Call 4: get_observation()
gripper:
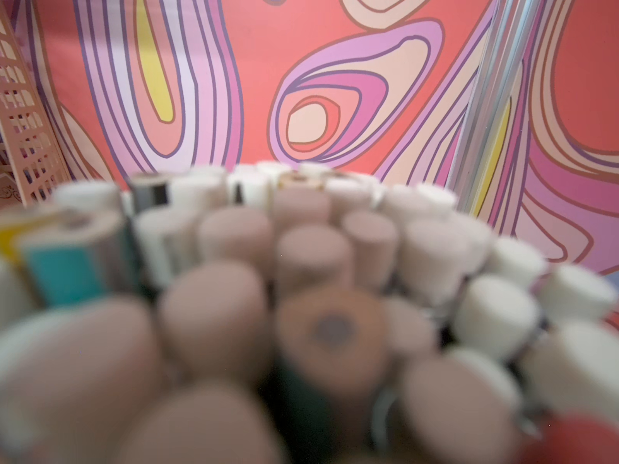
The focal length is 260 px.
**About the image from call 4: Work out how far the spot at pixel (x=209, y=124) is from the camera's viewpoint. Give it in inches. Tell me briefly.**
Roughly 14.0 inches from the viewpoint.

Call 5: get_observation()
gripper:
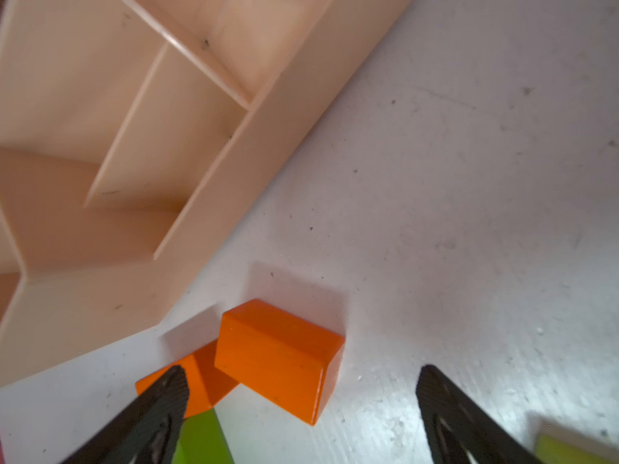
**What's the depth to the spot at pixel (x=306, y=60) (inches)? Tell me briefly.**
Somewhere near 4.0 inches.

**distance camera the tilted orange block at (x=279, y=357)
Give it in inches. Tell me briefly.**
Its depth is about 4.8 inches.

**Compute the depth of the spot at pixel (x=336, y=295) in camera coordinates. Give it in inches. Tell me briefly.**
It's about 5.6 inches away.

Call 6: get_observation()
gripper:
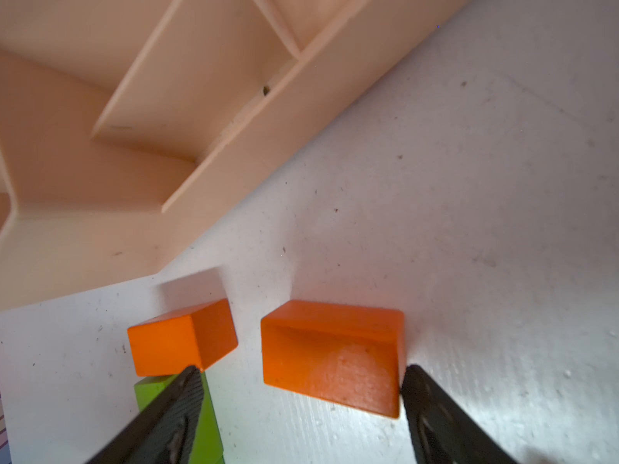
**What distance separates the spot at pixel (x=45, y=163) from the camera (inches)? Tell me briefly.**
The spot at pixel (x=45, y=163) sits about 3.4 inches away.

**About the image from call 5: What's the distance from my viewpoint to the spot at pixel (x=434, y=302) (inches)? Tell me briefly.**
That's 4.8 inches.

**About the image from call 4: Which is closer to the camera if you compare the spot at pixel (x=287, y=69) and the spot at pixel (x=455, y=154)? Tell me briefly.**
The spot at pixel (x=287, y=69) is nearer.

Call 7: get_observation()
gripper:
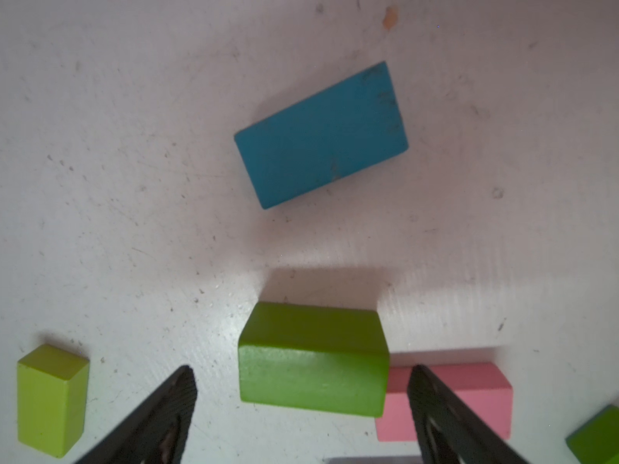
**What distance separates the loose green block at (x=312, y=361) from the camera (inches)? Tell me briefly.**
Around 4.2 inches.

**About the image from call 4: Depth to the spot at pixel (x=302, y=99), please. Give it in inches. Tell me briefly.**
Roughly 14.3 inches from the viewpoint.

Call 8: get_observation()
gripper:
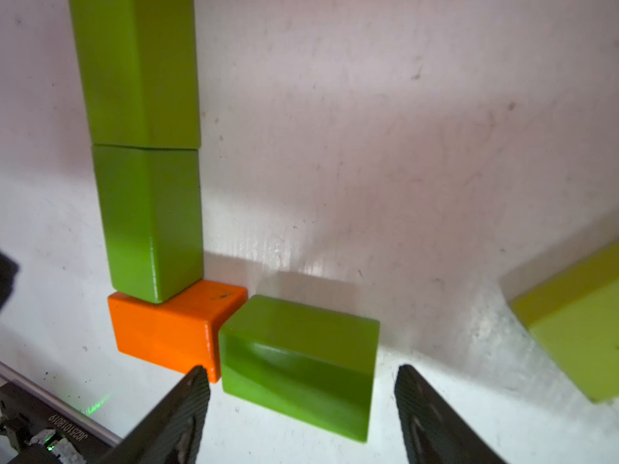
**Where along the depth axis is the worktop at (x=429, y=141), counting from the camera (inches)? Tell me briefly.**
It's roughly 3.5 inches from the lens.

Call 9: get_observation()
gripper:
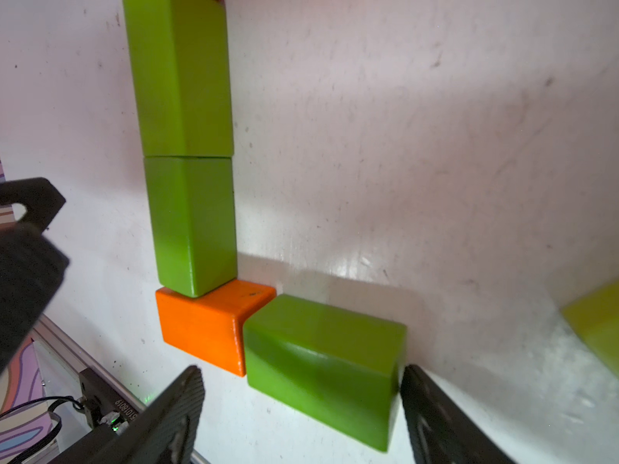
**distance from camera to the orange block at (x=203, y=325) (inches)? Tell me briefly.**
Its depth is about 5.0 inches.

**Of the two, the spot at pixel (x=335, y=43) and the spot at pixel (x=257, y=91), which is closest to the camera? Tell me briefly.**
Looks like the spot at pixel (x=335, y=43).

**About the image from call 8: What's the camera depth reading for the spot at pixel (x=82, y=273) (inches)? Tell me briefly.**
Looks like 6.8 inches.

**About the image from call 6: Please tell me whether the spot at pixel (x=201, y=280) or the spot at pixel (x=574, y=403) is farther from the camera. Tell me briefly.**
My answer is the spot at pixel (x=201, y=280).

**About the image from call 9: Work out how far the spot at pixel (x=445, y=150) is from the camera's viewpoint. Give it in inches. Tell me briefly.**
The spot at pixel (x=445, y=150) sits about 3.4 inches away.

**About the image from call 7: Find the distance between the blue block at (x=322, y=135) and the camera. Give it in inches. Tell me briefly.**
Estimated at 3.8 inches.

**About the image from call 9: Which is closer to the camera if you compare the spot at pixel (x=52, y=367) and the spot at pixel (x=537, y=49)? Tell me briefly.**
The spot at pixel (x=537, y=49), it seems.

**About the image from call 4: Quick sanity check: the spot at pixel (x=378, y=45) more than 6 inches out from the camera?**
yes

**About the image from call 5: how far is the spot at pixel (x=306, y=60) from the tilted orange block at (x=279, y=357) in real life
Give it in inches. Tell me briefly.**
4.7 inches

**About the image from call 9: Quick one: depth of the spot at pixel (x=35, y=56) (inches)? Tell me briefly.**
About 8.5 inches.

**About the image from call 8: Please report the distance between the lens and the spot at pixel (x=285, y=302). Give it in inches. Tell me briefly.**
It's roughly 4.9 inches from the lens.

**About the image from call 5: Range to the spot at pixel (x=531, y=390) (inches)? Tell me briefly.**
That's 4.3 inches.

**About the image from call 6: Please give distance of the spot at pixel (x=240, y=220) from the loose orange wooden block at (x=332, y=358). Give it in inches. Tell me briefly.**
The distance is about 3.6 inches.

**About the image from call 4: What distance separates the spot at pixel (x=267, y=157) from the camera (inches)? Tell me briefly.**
It's about 15.2 inches away.

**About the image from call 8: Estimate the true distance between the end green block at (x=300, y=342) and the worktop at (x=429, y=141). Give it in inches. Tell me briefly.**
roughly 3.2 inches

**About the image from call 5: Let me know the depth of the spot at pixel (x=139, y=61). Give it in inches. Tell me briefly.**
Approximately 4.6 inches.

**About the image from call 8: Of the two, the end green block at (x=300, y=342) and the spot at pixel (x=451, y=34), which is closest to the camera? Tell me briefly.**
The spot at pixel (x=451, y=34), by the look of it.

